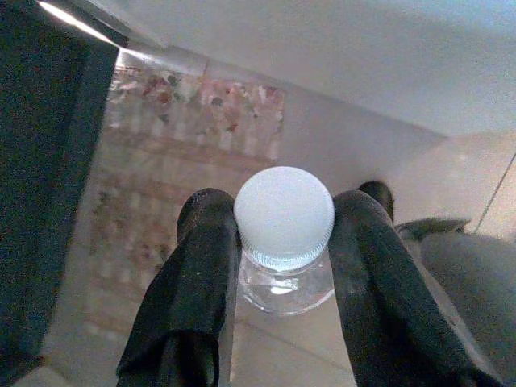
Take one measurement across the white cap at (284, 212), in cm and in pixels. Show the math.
Actual span ≈ 2.9 cm
Edges: (273, 168), (298, 268)
Span in pixels = √((298 − 273)² + (268 − 168)²) = 103 px
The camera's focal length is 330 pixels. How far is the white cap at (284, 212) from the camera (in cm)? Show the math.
Depth = focal length × actual span ÷ span in pixels = 330 × 2.9 ÷ 103 = 9.3 cm
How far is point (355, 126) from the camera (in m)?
0.60
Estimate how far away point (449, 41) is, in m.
0.28
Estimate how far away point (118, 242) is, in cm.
73.3
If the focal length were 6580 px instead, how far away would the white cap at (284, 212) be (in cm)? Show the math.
Depth = focal length × actual span ÷ span in pixels = 6580 × 2.9 ÷ 103 = 185.3 cm
